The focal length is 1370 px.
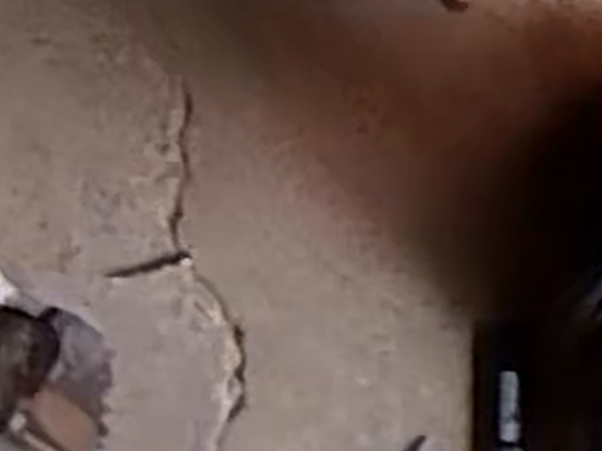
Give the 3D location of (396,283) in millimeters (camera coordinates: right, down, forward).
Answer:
(40, 24, 573)

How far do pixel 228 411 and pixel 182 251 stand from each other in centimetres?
7.8

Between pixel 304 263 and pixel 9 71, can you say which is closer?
pixel 304 263

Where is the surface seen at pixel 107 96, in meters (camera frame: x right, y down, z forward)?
(-0.088, -0.059, 0.634)

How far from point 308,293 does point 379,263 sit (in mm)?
33

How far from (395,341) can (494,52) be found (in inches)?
5.84

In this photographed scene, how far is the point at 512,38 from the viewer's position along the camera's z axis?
0.621 meters

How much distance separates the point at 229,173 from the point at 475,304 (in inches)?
5.05

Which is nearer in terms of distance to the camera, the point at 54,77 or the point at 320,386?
the point at 320,386

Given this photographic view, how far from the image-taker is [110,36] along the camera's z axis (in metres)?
0.647

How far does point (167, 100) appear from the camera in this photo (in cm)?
63.1

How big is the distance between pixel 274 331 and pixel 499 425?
0.347 feet

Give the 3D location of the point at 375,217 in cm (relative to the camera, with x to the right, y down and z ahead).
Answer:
(3.2, -0.3, 59.0)

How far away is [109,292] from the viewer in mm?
587

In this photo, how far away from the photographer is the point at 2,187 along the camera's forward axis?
2.017 ft

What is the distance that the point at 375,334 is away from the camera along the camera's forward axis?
1.848ft

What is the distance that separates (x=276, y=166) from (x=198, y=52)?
7.3cm

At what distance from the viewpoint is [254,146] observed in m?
0.617

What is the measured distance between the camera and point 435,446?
1.752ft

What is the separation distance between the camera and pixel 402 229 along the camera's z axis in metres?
0.585

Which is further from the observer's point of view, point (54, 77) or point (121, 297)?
point (54, 77)
